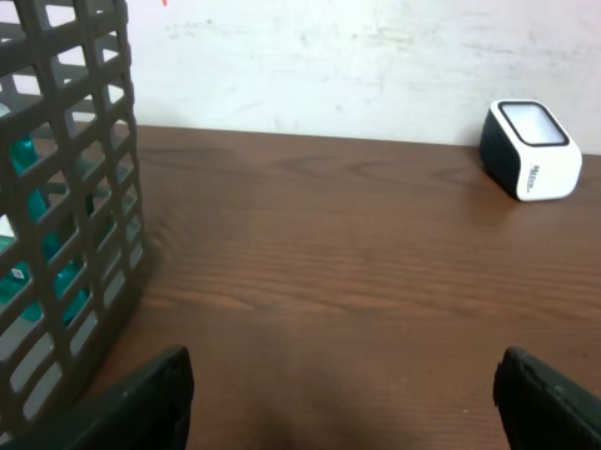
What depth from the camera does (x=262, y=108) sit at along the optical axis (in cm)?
59.5

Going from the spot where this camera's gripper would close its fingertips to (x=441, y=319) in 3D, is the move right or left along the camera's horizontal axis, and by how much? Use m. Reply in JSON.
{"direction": "right", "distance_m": 0.104}

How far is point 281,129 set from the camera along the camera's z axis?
61.1cm

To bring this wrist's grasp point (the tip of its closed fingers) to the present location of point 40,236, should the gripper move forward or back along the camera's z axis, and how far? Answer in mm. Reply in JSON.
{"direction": "forward", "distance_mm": 93}

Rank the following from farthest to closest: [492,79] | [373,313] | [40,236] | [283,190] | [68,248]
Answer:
[492,79] > [283,190] > [373,313] > [68,248] > [40,236]

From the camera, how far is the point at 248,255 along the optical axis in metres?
0.378

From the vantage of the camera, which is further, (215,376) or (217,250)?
(217,250)

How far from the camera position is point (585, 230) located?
418 millimetres

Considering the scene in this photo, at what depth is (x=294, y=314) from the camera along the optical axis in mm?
320

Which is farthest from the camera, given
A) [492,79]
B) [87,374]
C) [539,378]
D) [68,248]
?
[492,79]

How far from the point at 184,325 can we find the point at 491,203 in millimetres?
360

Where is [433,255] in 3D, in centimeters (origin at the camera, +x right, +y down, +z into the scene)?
(12.9, 3.0, 38.1)

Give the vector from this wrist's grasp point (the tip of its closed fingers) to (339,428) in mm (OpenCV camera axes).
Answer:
(15, 90, 150)

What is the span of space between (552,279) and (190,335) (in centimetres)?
31.7

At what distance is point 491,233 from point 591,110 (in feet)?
1.049

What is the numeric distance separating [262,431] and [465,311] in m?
0.183

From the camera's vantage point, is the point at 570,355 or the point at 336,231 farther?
the point at 336,231

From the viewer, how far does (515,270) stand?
363 mm

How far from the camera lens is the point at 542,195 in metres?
0.464

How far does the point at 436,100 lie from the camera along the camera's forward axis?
565 millimetres

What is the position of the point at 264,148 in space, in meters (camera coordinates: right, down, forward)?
(-0.047, -0.105, 0.564)

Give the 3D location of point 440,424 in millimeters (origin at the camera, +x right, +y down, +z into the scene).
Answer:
(87, 125, 245)

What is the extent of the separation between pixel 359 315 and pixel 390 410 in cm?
8.1

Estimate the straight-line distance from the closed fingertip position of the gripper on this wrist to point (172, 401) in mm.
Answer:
38

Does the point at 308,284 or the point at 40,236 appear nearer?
the point at 40,236

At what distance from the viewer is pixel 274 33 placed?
53.6 cm

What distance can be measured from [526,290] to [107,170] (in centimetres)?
33.6
